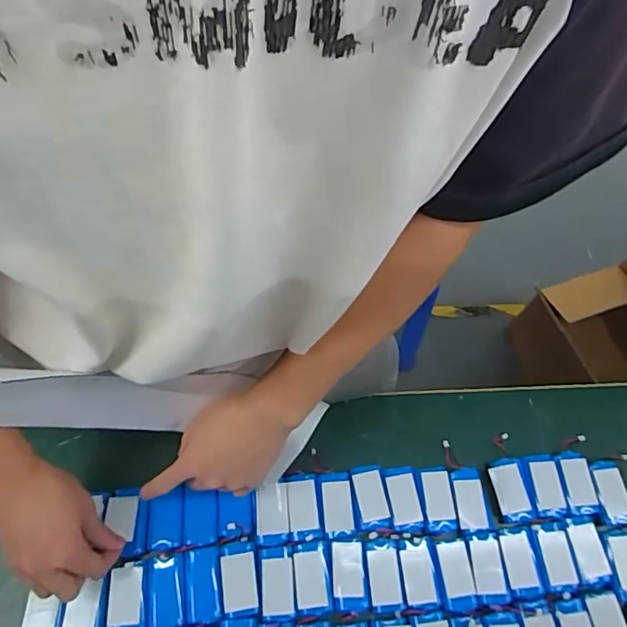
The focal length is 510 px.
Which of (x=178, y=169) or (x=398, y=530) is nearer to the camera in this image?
(x=178, y=169)

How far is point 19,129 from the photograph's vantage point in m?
0.194

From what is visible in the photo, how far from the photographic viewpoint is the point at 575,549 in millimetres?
540

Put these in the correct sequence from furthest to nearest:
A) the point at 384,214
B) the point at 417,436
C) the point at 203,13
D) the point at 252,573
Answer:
the point at 417,436 > the point at 252,573 > the point at 384,214 > the point at 203,13

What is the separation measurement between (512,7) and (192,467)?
42.2 cm

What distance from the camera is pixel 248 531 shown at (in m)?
0.536

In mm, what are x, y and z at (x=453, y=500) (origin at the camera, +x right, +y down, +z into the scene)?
(154, 205, 558)

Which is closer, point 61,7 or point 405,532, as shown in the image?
point 61,7

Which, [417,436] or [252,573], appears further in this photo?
[417,436]

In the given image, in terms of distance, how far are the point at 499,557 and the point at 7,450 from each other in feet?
1.584

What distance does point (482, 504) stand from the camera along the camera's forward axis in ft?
1.829

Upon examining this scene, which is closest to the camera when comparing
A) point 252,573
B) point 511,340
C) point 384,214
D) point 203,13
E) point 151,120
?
point 203,13

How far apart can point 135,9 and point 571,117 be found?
251 mm

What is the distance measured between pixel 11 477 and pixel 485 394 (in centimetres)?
51.4

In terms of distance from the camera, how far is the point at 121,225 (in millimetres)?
255

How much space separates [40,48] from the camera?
0.171 meters

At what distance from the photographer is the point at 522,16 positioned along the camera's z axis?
0.201 m

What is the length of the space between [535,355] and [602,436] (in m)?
0.783

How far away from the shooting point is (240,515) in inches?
21.36

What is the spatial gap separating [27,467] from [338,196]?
35.5 cm

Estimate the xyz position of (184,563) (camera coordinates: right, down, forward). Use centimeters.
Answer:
(-13.3, 25.7, 52.3)

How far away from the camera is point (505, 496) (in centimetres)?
56.2

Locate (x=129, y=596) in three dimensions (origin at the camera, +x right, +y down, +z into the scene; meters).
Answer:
(-0.185, 0.284, 0.509)
